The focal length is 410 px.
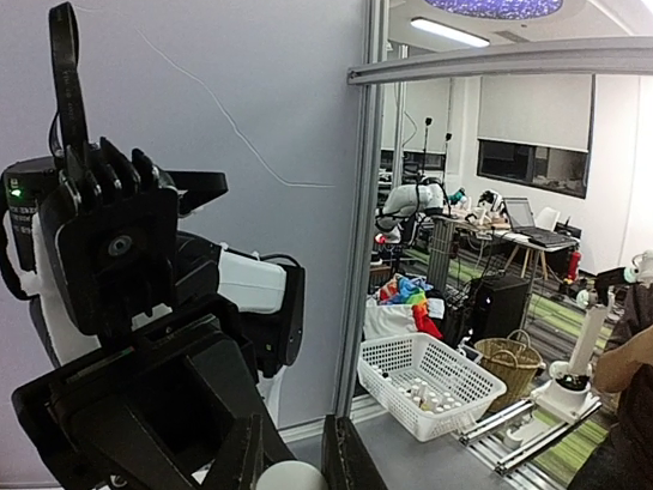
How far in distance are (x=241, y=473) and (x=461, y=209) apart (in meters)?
3.02

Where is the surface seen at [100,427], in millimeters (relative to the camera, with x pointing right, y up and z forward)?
(-70, -59, 107)

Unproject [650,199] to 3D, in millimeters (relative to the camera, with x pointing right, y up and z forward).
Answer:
(3521, 433, 3459)

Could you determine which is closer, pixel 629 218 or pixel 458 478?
pixel 458 478

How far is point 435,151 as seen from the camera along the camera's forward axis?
5372mm

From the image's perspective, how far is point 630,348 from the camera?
2.343 ft

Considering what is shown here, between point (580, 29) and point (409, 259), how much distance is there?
2834 mm

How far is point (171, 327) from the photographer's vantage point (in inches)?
6.12

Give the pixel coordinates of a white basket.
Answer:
(427,386)

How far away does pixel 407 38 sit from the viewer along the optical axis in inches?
168.65

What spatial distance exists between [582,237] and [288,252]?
15.221ft

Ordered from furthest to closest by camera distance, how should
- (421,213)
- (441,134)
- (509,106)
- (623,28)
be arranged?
(441,134)
(509,106)
(623,28)
(421,213)

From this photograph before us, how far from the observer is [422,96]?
16.588 feet

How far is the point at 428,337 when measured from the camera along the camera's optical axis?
1.10 metres

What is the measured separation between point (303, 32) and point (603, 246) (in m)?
4.66

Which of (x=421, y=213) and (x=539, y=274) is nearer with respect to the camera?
(x=421, y=213)

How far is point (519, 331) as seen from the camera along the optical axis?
2.53 meters

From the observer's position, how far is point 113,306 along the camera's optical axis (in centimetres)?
10.2
